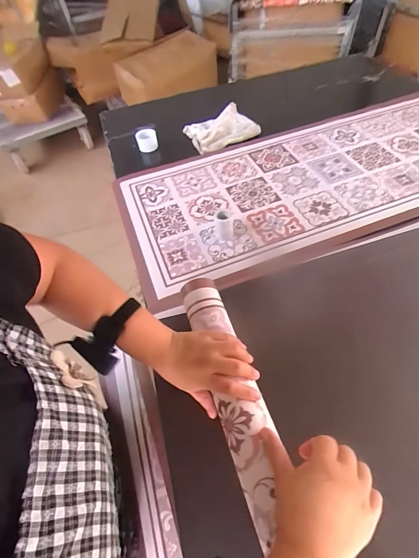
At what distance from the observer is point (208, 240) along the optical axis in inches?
27.91

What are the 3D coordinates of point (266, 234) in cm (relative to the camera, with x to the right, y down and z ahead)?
(13.6, -10.7, 70.7)

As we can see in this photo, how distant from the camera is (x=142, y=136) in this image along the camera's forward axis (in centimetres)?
99.4

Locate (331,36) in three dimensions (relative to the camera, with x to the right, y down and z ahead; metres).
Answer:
(0.882, -1.747, 2.142)

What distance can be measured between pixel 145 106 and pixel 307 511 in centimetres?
141.5

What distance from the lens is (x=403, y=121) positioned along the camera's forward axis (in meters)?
0.937

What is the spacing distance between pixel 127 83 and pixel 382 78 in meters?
1.952

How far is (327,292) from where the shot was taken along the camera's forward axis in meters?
0.580

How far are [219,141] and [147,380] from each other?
30.82 inches

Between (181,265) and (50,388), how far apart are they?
17.61 inches

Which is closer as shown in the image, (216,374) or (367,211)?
(216,374)

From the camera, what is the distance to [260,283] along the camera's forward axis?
22.83 inches

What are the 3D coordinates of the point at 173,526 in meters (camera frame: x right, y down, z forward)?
(-0.047, 0.325, 0.389)

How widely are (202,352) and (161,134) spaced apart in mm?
1160

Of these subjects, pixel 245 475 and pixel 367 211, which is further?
pixel 367 211

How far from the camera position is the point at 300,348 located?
2.074 ft

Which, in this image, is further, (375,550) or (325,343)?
(325,343)

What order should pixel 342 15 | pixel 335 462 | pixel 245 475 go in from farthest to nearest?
pixel 342 15, pixel 245 475, pixel 335 462

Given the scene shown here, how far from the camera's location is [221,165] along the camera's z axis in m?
0.887

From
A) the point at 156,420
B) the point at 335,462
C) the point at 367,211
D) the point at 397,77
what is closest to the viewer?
the point at 335,462

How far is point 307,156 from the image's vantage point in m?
0.872

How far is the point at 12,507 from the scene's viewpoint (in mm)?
184

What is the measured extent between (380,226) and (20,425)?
29.62 inches
